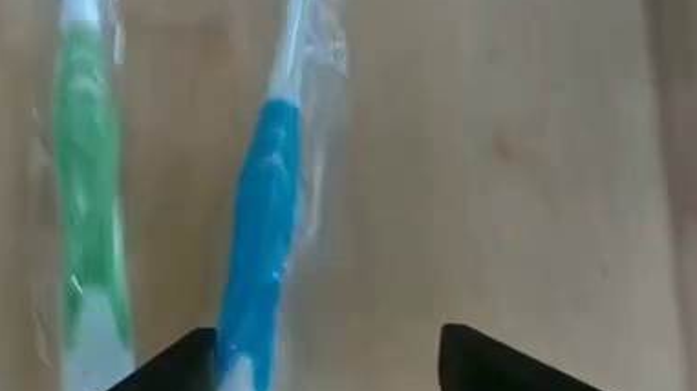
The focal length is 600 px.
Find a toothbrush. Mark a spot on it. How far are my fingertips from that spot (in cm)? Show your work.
Where the fingertips would meet: pixel (340, 357), depth ≈ 10.9 cm
Toothbrush: pixel (269, 181), depth ≈ 11.7 cm
Ahead = object depth − fingertip depth = 11.7 − 10.9 = 0.8 cm
Right of the fingertips ≈ -1.3 cm
Down from the fingertips ≈ -3.3 cm
Straight-line distance = √(ahead² + right² + down²) = √(0.8² + (-1.3)² + (-3.3)²) = 3.6 cm
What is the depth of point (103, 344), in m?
0.12
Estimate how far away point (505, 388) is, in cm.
8.2
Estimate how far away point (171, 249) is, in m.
0.12
